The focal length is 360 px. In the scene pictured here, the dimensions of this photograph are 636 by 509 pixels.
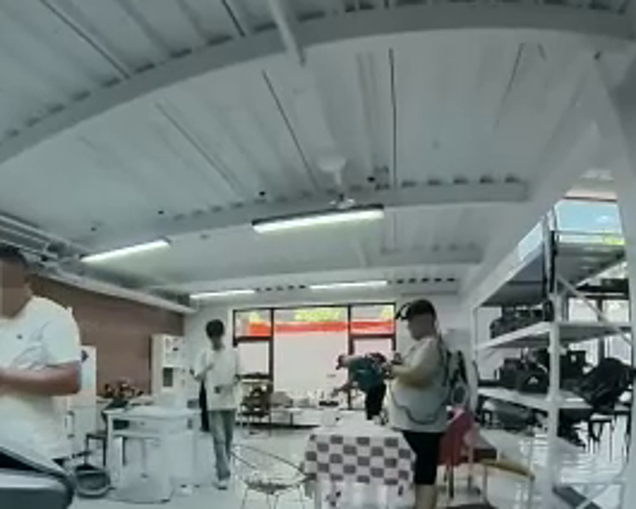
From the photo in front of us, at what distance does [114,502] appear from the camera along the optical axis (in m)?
1.976

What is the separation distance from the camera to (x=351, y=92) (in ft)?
7.645

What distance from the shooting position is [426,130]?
2.695 m

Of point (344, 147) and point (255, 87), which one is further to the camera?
point (344, 147)

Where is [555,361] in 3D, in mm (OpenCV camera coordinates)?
(1165, 442, 1568)

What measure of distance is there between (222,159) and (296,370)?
7.905 feet

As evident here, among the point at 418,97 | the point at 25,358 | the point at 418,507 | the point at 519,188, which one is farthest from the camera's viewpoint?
the point at 519,188

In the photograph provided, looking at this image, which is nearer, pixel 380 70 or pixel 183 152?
pixel 380 70

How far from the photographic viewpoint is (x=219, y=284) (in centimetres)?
415.8

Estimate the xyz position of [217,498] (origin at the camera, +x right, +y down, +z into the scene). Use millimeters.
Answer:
(-767, 1857, 2274)

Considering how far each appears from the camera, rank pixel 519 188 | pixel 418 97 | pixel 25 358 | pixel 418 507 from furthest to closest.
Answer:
pixel 519 188 > pixel 418 97 > pixel 418 507 > pixel 25 358

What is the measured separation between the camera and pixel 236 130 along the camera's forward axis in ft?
8.618

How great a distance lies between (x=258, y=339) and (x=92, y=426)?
6.808 feet

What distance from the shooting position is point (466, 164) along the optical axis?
3.067 meters

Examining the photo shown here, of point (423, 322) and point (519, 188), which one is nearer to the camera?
point (423, 322)

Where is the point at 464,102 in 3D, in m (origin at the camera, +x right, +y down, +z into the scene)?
(0.939, -1.013, 2.364)

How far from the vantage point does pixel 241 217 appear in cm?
361.0

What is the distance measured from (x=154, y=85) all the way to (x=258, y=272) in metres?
2.520

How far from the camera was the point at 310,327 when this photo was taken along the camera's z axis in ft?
13.611

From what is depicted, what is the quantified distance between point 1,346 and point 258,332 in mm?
3294

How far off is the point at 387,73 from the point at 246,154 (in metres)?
1.255

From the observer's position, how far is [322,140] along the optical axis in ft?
9.231

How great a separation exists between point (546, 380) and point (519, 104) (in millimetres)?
1787
